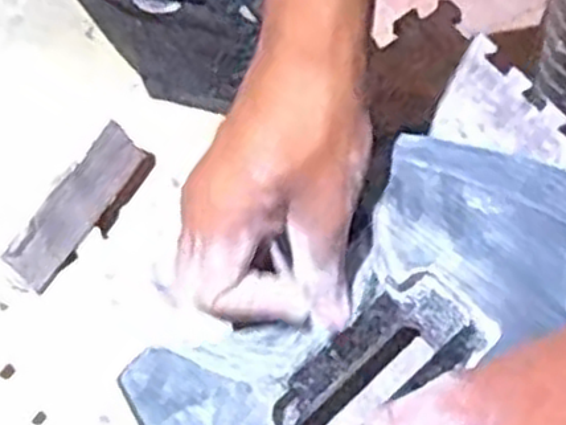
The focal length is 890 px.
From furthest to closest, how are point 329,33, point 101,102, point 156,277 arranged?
1. point 101,102
2. point 156,277
3. point 329,33

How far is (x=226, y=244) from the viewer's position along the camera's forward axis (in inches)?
14.86

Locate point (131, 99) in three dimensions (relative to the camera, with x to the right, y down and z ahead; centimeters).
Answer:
(-17.0, -12.8, 108.2)

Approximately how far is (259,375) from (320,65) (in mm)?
141

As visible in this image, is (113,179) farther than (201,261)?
Yes

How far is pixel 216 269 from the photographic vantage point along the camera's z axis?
1.252 feet

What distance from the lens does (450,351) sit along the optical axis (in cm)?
38.4

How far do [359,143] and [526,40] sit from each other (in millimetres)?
708

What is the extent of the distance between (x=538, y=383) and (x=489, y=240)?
0.08 meters

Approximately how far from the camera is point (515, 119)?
1.547ft

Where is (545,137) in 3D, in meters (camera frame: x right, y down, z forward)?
(0.140, -0.040, 0.463)

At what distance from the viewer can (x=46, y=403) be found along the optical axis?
0.44 metres

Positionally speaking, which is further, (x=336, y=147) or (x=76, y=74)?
(x=76, y=74)

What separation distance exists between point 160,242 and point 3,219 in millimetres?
604

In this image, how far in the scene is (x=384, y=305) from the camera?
407 mm

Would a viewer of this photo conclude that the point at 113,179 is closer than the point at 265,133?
No

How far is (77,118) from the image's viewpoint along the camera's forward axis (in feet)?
3.51

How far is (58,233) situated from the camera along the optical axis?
456 mm

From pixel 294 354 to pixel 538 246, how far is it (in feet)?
0.40

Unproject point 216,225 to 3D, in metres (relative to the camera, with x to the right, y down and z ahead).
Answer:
(-0.026, 0.006, 0.377)

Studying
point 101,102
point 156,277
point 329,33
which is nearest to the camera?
point 329,33

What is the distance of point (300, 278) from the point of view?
39.4 cm

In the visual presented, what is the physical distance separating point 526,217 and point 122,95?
2.479 feet
